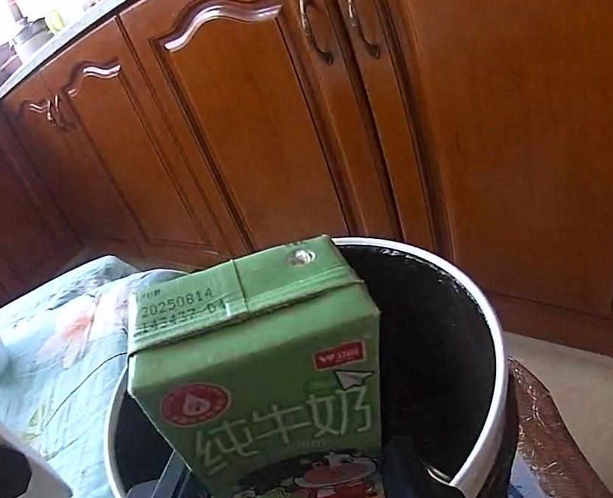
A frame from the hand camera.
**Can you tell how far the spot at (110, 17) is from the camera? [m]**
0.769 m

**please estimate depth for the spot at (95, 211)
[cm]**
137.6 cm

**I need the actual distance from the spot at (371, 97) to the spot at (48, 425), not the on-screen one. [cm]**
55.0 cm

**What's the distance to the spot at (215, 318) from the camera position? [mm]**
81 mm

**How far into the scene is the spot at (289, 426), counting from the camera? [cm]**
8.8 cm

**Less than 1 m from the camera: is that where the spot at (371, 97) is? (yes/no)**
yes

